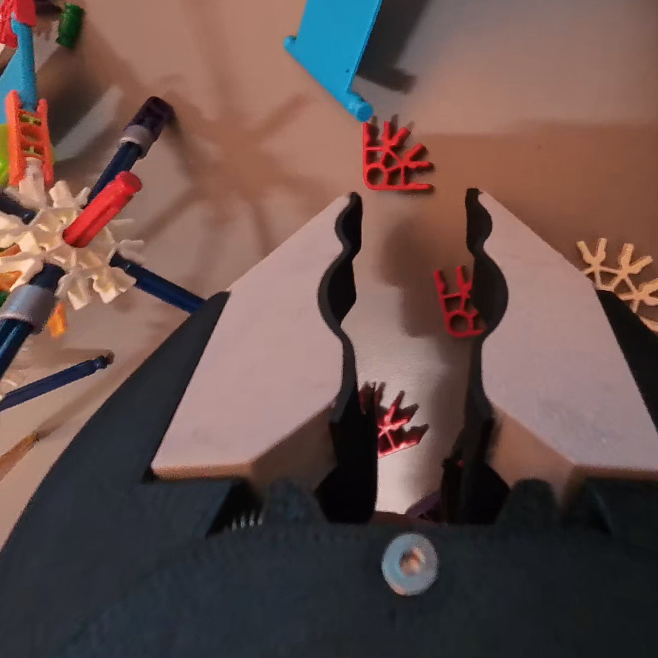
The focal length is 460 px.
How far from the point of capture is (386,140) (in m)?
0.15

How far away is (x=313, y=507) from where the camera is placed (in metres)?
0.06

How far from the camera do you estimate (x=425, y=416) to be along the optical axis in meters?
0.17

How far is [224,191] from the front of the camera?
185 mm

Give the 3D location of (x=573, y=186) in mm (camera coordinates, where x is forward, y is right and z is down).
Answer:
(129, 78, -46)

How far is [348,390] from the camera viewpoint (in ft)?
0.25

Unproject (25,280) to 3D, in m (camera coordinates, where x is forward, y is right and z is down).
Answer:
(0.127, -0.071, -0.014)

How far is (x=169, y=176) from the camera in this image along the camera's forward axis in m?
0.19

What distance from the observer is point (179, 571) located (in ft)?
0.19

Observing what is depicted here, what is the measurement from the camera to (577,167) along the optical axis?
12.7 cm

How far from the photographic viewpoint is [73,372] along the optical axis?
8.60 inches

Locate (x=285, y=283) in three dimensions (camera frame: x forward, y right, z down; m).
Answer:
(0.099, -0.008, -0.011)
